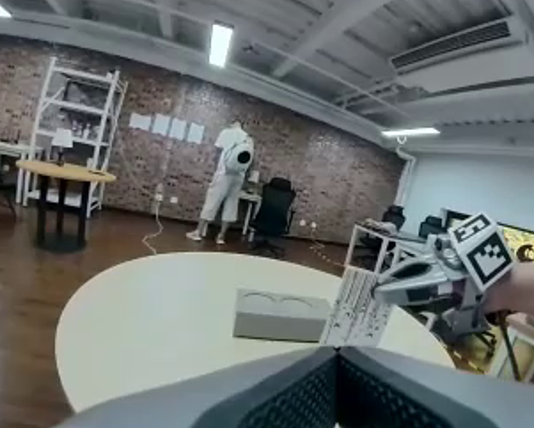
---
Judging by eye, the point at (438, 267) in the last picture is 1 ft from the camera.
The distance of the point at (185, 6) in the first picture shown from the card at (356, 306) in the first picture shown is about 13 ft.
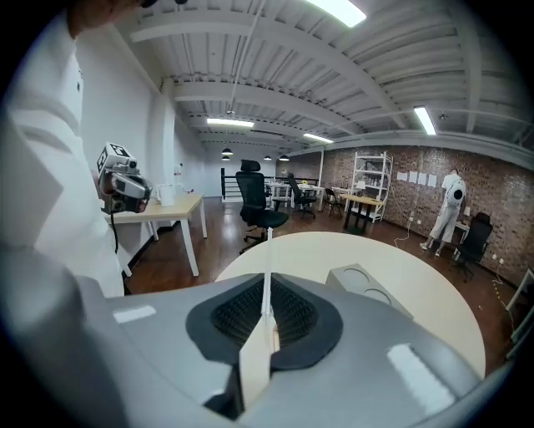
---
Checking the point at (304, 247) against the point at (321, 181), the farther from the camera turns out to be the point at (321, 181).
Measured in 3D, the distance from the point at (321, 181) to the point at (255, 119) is 13 ft.
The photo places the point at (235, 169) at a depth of 20 ft.
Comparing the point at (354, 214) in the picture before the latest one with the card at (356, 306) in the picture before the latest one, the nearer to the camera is the card at (356, 306) in the picture before the latest one.
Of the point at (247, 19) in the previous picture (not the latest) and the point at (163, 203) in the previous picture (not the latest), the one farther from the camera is the point at (163, 203) in the previous picture (not the latest).
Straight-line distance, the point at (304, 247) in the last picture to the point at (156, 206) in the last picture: 5 ft.
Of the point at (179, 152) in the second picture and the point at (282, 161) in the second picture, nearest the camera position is the point at (179, 152) in the second picture.
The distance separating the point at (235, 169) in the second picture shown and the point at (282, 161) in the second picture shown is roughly 9 ft.
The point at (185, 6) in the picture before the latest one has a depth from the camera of 9 ft.
